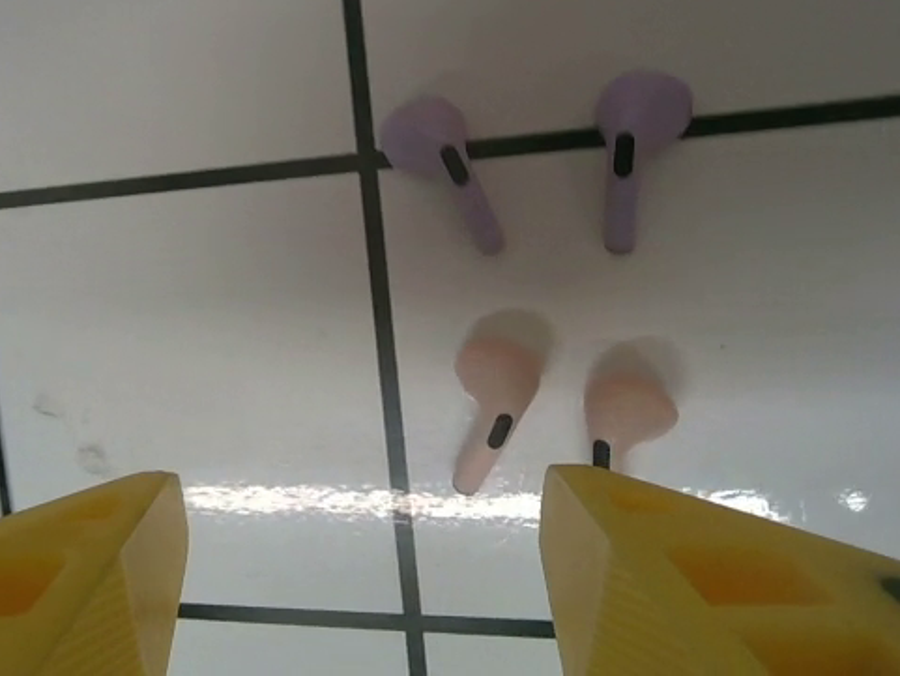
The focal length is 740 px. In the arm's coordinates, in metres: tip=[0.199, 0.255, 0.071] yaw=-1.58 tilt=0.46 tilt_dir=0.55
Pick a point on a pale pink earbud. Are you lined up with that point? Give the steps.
Pale pink earbud: pixel (498, 371)
Going straight down, the gripper lands at: (435, 378)
Error right in the picture ≈ 0.012 m
Error up in the picture ≈ 0.002 m
Picture right, in the arm's axes = (cos(yaw), sin(yaw)) = (cos(-1.58), sin(-1.58)) = (-0.009, -1.000)
Picture up, in the arm's axes = (-sin(yaw), cos(yaw)) = (1.000, -0.009)
Move = error right × picture right + error up × picture up = 0.012 × (-0.009, -1.000) + 0.002 × (1.000, -0.009) = (0.002, -0.012) m
Goal = tip + move = (0.199, 0.255) + (0.002, -0.012) = (0.201, 0.243) m
Length of the move = √(0.002² + (-0.012)²) = 0.012 m
Lined up (within 0.02 m)? 0.012 < 0.02, so yes
